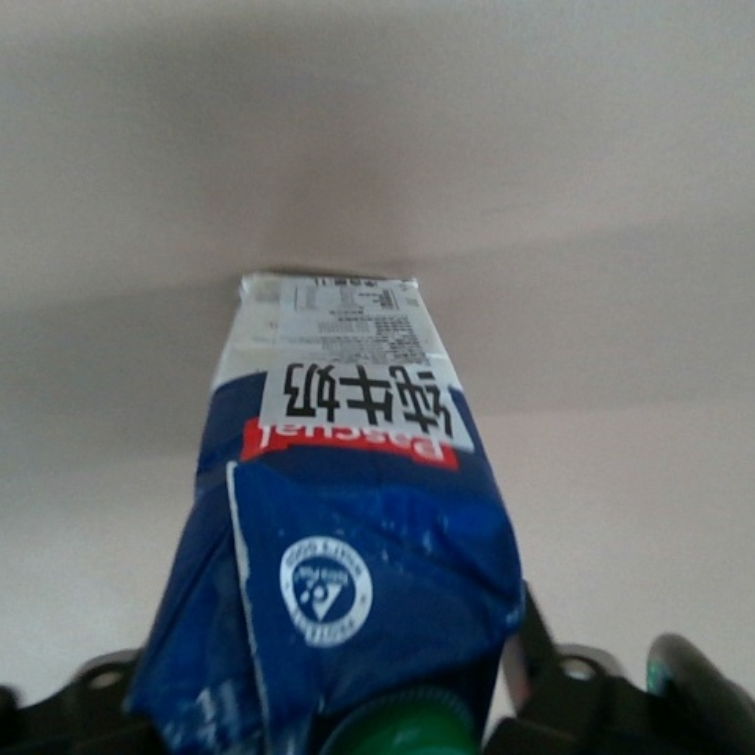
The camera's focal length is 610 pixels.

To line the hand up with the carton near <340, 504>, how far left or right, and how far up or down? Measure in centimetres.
Left by 0.2 cm, up by 3.8 cm.
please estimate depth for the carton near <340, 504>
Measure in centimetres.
12.7 cm.
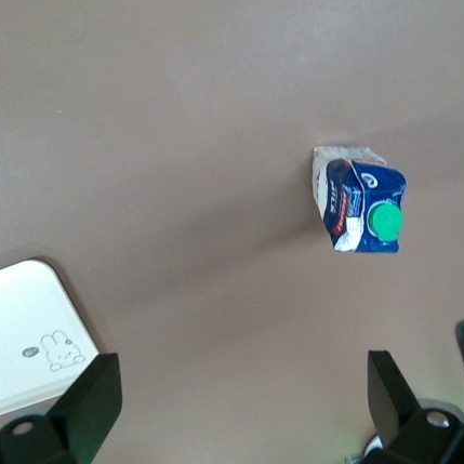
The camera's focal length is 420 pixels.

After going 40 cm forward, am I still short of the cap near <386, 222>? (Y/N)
N.
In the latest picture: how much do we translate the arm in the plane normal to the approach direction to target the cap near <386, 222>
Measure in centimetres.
Right by 11.8 cm, up by 1.9 cm.
